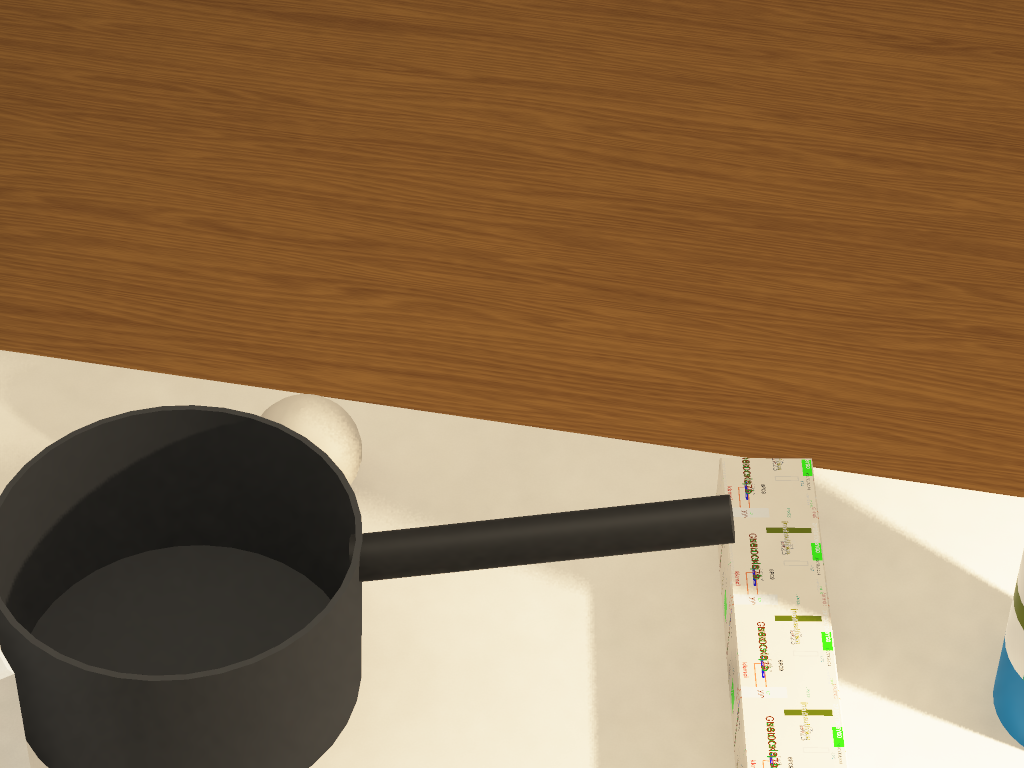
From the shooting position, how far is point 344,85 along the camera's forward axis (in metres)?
2.792

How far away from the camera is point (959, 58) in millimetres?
2845

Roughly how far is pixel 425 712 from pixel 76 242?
1.437 meters

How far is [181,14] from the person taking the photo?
287.9cm

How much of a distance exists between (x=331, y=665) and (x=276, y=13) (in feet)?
5.837

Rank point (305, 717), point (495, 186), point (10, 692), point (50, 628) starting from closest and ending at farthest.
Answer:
point (10, 692) < point (305, 717) < point (50, 628) < point (495, 186)

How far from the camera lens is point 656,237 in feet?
8.601

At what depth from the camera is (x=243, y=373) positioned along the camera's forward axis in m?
2.470

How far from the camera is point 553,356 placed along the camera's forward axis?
2494 mm

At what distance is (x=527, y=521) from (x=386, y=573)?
68 millimetres

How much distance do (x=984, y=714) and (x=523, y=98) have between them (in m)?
1.608

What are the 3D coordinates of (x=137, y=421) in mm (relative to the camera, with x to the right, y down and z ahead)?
(-177, 18, 1257)

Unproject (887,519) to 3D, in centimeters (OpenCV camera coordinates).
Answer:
(19.0, 6.8, 134.4)

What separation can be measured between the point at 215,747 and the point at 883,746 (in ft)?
1.019

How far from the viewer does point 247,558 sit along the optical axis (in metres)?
1.312

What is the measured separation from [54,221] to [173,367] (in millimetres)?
249

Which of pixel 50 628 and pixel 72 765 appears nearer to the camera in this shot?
pixel 72 765

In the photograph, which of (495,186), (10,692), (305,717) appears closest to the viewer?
(10,692)

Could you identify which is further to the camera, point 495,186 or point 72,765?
point 495,186

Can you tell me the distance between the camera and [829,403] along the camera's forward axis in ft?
8.052

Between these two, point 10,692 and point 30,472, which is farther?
point 30,472

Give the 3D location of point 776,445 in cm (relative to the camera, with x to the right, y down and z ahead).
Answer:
(24.0, 5.6, 241.3)

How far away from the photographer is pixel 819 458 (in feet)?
7.880
